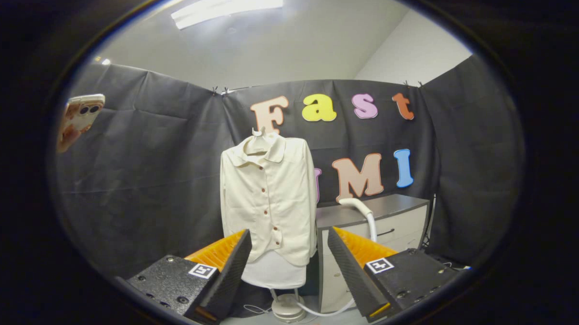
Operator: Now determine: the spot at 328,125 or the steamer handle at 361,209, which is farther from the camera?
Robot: spot at 328,125
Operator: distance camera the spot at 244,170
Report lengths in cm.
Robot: 68.0
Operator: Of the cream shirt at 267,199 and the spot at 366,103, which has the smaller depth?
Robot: cream shirt at 267,199
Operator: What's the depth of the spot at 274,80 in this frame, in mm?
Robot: 2096
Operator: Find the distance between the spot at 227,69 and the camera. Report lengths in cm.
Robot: 169.8
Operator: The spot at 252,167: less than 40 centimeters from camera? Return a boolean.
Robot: False
